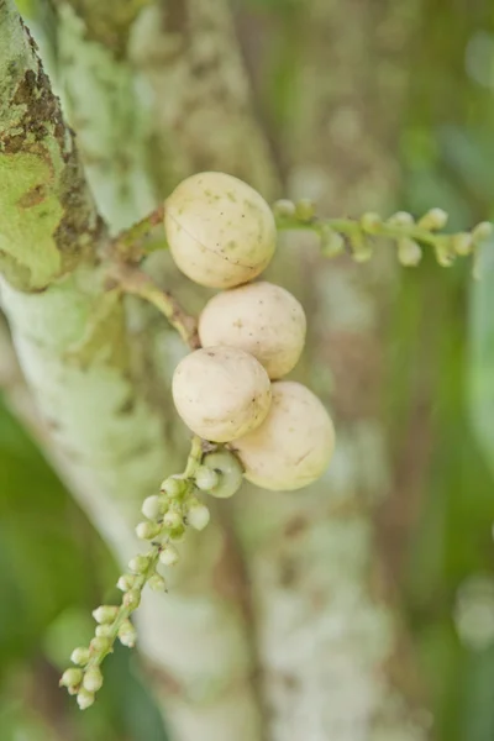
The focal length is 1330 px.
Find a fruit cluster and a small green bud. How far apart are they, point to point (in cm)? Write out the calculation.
Fruit cluster: at (243, 339), depth ≈ 34.3 cm
Small green bud: at (225, 473), depth ≈ 32.8 cm
Gap across the image ≈ 3.4 cm
Depth gap = 34.3 - 32.8 = 1.5 cm
Distance = √(gap across the image² + depth gap²) = √(3.4² + 1.5²) = 3.7 cm
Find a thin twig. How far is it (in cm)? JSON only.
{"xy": [157, 299], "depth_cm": 35.2}
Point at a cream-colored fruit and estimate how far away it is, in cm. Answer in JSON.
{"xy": [219, 230], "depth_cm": 34.6}
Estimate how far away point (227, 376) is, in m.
0.319
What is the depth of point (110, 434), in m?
0.438
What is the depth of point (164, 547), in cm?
30.6
